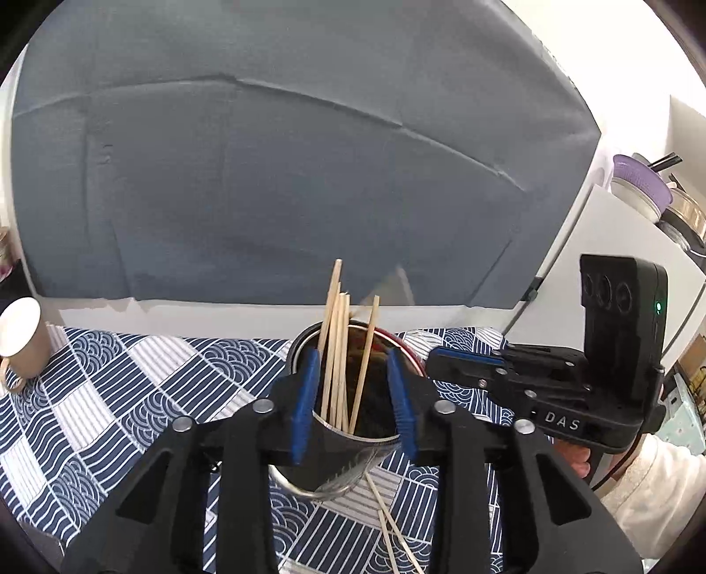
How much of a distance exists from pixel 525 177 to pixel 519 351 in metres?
0.40

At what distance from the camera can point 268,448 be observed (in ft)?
0.21

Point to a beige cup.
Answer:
[20,336]

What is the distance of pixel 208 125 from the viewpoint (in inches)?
8.93

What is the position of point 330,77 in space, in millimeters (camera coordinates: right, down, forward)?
(-24, -234, 236)

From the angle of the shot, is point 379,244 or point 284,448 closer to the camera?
point 284,448

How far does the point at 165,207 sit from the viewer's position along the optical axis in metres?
0.26

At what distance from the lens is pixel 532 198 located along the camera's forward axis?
46.4cm

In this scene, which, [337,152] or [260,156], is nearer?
[260,156]

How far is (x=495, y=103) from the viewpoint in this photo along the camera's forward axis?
30.6 cm

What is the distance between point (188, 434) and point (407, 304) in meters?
0.50

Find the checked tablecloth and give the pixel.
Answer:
(110,398)

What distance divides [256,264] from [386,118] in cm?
26.2

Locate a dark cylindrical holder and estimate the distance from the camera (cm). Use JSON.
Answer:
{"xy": [294, 353], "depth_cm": 17.5}

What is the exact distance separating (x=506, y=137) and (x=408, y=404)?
46.3cm

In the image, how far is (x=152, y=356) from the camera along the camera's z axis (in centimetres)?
27.4

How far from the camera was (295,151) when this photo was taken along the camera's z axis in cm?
28.4

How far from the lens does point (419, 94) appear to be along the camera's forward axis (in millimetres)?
276

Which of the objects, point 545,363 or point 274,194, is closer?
point 545,363

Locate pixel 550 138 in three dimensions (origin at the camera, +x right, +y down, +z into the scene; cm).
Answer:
(39.9, -30.0, 37.6)
